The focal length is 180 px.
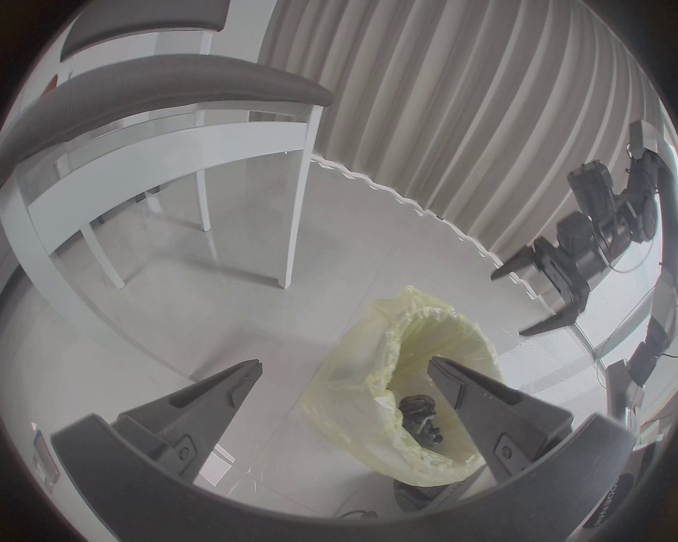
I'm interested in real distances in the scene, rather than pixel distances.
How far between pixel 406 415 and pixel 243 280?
0.486 meters

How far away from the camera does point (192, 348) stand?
0.318m

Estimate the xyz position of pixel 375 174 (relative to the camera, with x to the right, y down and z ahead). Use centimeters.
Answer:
(26.8, -71.7, 123.2)

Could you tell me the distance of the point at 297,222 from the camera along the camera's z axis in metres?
0.366

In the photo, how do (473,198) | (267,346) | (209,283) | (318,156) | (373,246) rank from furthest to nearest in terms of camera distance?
1. (318,156)
2. (473,198)
3. (373,246)
4. (209,283)
5. (267,346)

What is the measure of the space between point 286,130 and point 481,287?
1.063 m

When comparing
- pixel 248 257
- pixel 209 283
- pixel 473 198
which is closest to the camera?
pixel 209 283

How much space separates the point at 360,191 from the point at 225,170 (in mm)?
847

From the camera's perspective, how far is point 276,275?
0.518m

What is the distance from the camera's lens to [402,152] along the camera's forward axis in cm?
109.1

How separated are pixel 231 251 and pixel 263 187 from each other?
487 millimetres

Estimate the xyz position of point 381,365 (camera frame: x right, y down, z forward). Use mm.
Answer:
(45, 100, 181)

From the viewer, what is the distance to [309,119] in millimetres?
213

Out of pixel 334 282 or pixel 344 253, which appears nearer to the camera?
pixel 334 282

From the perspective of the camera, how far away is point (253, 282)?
0.478 metres

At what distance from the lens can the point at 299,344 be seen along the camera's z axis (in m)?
0.407

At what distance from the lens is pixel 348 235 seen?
0.754m

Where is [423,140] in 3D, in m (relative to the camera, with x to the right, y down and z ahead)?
(0.547, -0.860, 0.969)

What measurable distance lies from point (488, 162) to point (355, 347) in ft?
4.575

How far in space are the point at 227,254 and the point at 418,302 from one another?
0.541 m

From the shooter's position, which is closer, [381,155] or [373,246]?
[373,246]

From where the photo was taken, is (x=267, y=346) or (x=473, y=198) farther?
(x=473, y=198)

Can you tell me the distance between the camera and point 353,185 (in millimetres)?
1178
